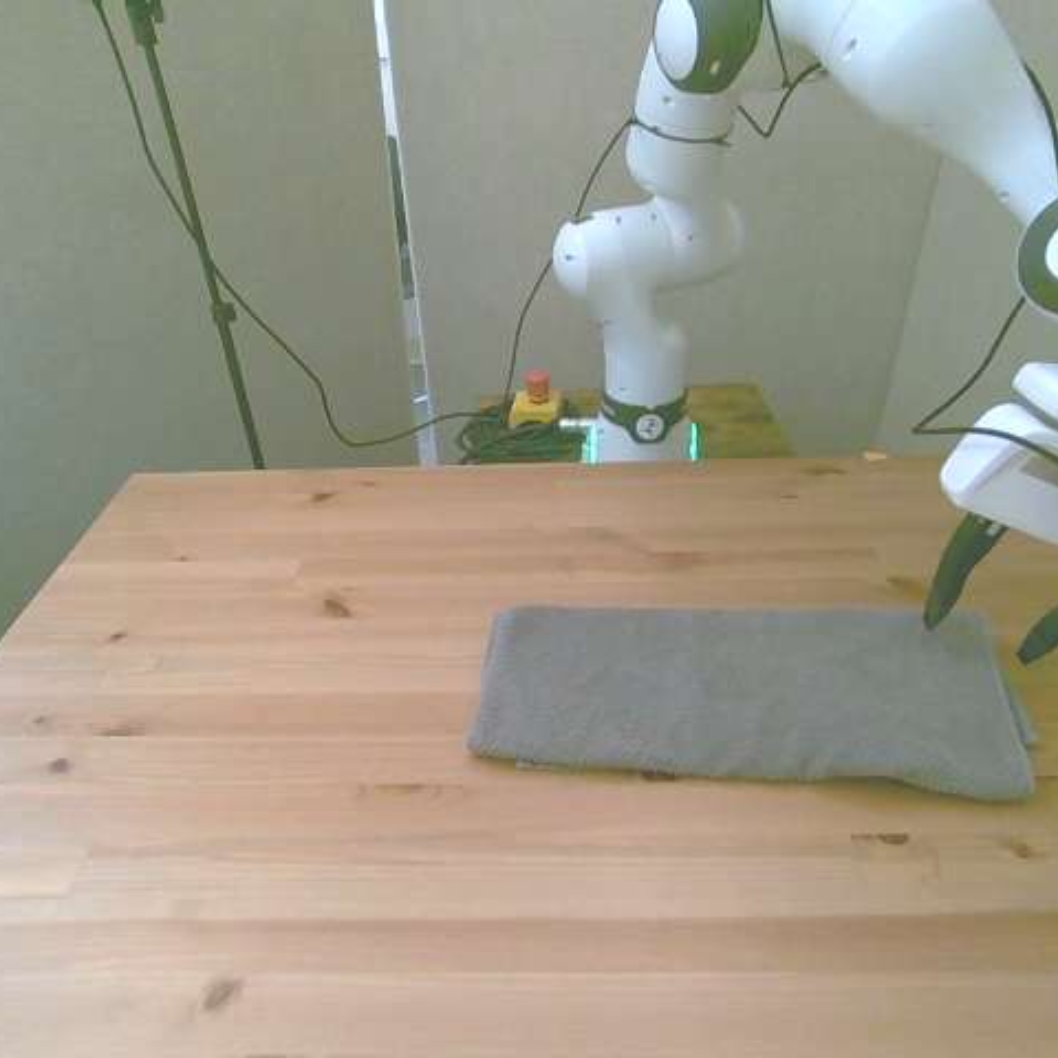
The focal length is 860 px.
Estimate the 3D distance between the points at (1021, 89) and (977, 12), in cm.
7.5
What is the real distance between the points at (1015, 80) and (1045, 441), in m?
0.296
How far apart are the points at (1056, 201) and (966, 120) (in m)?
0.138
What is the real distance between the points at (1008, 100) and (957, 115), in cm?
3.8
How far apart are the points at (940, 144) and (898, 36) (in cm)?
10.3
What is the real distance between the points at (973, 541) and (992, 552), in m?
0.016
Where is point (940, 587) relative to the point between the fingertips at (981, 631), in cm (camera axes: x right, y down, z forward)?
-3.9, -3.5, -1.4
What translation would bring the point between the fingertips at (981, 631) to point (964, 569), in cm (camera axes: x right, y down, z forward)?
-3.3, -4.9, -3.7
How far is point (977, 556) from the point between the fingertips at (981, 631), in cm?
7.8
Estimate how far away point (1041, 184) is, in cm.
67.7
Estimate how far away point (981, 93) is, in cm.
65.4
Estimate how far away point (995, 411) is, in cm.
59.2
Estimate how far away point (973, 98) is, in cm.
65.6
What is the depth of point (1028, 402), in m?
0.582
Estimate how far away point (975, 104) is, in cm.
66.0
